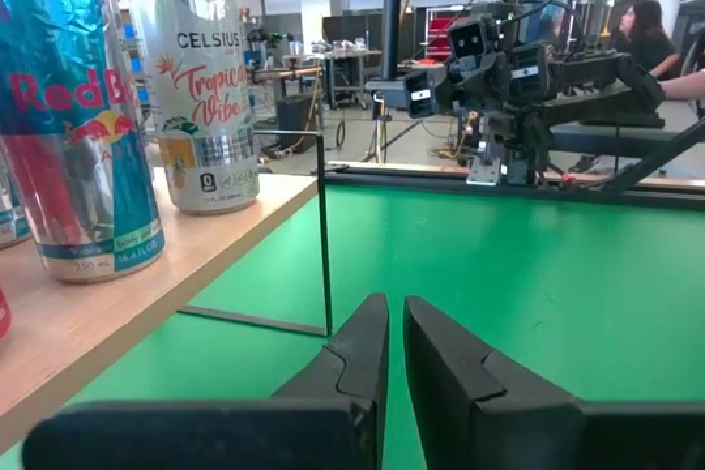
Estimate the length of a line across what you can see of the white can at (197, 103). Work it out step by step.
Actual size ≈ 5.4 cm
Opposite edges: (152, 110), (248, 97)
Size in pixels = √((248 - 152)² + (110 - 97)²) = 97 px
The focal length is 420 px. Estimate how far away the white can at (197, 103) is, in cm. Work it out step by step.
Depth = focal length × actual size / size in pixels = 420 × 5.4 / 97 = 23.4 cm
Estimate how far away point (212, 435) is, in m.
0.04
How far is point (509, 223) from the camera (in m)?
0.59
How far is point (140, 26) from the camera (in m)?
0.22
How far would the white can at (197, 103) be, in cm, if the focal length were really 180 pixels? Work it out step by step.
Depth = focal length × actual size / size in pixels = 180 × 5.4 / 97 = 10.0 cm
